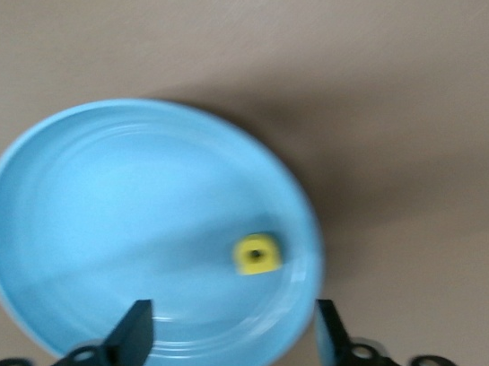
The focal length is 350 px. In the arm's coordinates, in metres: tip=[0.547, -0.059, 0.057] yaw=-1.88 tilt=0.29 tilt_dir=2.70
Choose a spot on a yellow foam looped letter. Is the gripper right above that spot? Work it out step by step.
Yellow foam looped letter: at (257, 255)
Going straight down, the gripper lands at: (243, 248)
Offset right in the image ≈ 0.009 m
Offset up in the image ≈ -0.006 m
Image right, in the arm's axes = (cos(yaw), sin(yaw)) = (cos(-1.88), sin(-1.88)) = (-0.304, -0.953)
Image up, in the arm's axes = (-sin(yaw), cos(yaw)) = (0.953, -0.304)
Move = offset right × image right + offset up × image up = 0.009 × (-0.304, -0.953) + (-0.006) × (0.953, -0.304) = (-0.008, -0.007) m
New position = tip + move = (0.547, -0.059) + (-0.008, -0.007) = (0.539, -0.066) m
Length of the move = √((-0.008)² + (-0.007)²) = 0.011 m
Lined up (within 0.02 m)? 0.011 < 0.02, so yes
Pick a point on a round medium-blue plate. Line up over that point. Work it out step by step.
Round medium-blue plate: at (74, 213)
Going straight down, the gripper lands at: (243, 248)
Offset right in the image ≈ -0.108 m
Offset up in the image ≈ 0.020 m
Image right, in the arm's axes = (cos(yaw), sin(yaw)) = (cos(-1.88), sin(-1.88)) = (-0.304, -0.953)
Image up, in the arm's axes = (-sin(yaw), cos(yaw)) = (0.953, -0.304)
Move = offset right × image right + offset up × image up = -0.108 × (-0.304, -0.953) + 0.020 × (0.953, -0.304) = (0.052, 0.097) m
New position = tip + move = (0.547, -0.059) + (0.052, 0.097) = (0.599, 0.038) m
Length of the move = √(0.052² + 0.097²) = 0.110 m
Lined up already (within 0.02 m)? 0.110 ≥ 0.02, so no
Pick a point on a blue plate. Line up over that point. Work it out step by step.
Blue plate: at (74, 195)
Going straight down, the gripper lands at: (243, 248)
Offset right in the image ≈ -0.105 m
Offset up in the image ≈ 0.034 m
Image right, in the arm's axes = (cos(yaw), sin(yaw)) = (cos(-1.88), sin(-1.88)) = (-0.304, -0.953)
Image up, in the arm's axes = (-sin(yaw), cos(yaw)) = (0.953, -0.304)
Move = offset right × image right + offset up × image up = -0.105 × (-0.304, -0.953) + 0.034 × (0.953, -0.304) = (0.064, 0.090) m
New position = tip + move = (0.547, -0.059) + (0.064, 0.090) = (0.611, 0.031) m
Length of the move = √(0.064² + 0.090²) = 0.110 m
Lined up already (within 0.02 m)? 0.110 ≥ 0.02, so no
